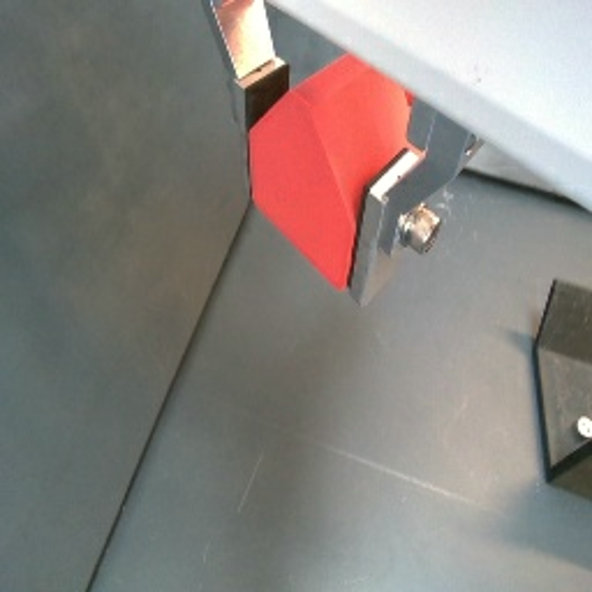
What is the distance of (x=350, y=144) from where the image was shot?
122mm

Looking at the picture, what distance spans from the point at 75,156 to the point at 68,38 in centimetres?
5.8

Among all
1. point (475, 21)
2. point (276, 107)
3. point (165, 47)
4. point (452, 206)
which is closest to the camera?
point (475, 21)

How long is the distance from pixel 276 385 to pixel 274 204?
0.129 meters

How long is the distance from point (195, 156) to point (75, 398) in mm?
160

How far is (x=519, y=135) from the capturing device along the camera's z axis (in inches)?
2.37

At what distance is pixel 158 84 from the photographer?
0.881 feet

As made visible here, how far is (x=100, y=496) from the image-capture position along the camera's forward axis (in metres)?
0.200

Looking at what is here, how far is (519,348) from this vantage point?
27.7 centimetres

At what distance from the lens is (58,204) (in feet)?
0.672

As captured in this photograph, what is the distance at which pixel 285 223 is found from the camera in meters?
0.149

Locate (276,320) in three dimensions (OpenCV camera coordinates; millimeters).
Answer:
(-10, 13, 280)

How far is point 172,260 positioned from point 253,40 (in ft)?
0.482

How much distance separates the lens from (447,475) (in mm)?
231

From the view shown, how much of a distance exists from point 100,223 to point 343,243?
0.544 ft

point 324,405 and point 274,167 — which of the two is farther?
point 324,405

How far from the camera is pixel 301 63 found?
1.254 feet

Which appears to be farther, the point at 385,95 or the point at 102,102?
the point at 102,102

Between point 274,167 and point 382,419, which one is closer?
point 274,167

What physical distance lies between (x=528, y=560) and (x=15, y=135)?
0.340m

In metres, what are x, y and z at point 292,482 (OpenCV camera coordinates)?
(0.002, 0.086, 0.225)

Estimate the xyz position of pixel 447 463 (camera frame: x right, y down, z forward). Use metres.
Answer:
(0.103, 0.081, 0.234)

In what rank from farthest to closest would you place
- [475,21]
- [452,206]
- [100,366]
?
[452,206] > [100,366] > [475,21]
